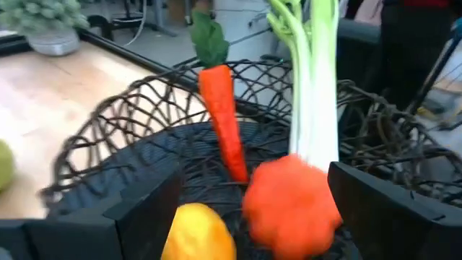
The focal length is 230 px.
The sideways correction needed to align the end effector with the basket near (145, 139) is 13.4 centimeters left.
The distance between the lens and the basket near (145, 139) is 33.2 centimeters.
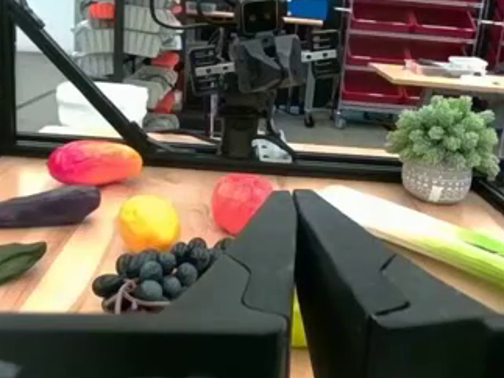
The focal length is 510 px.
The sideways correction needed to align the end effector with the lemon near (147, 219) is 10.0 centimeters left.
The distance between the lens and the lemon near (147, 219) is 48.1 centimeters.
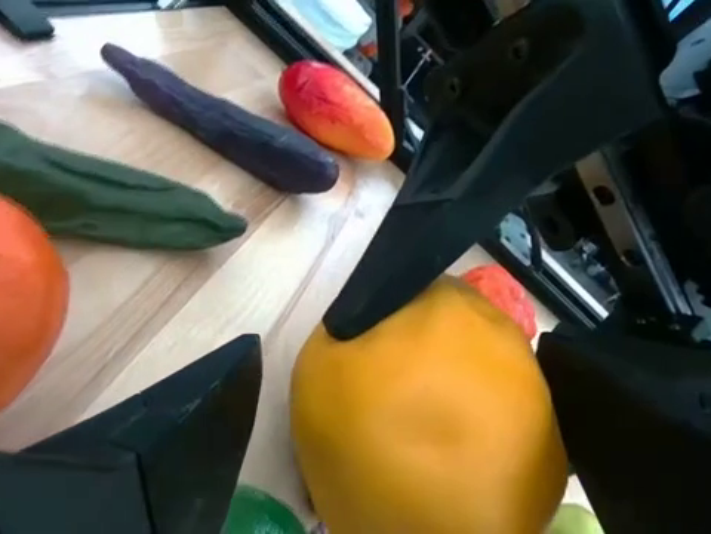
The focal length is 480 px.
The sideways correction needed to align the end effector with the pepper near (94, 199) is 12.1 centimeters left.
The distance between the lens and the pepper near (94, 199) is 20.3 centimeters.
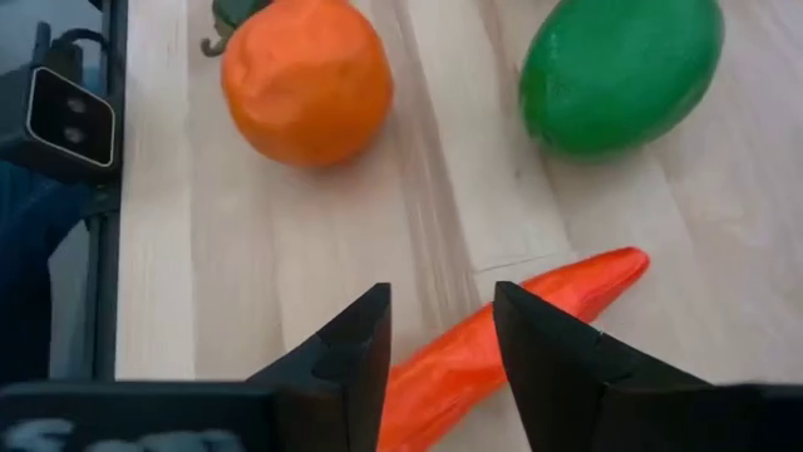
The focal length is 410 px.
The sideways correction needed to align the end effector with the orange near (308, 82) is 4.8 centimeters left.
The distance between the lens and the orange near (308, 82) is 15.8 centimeters.
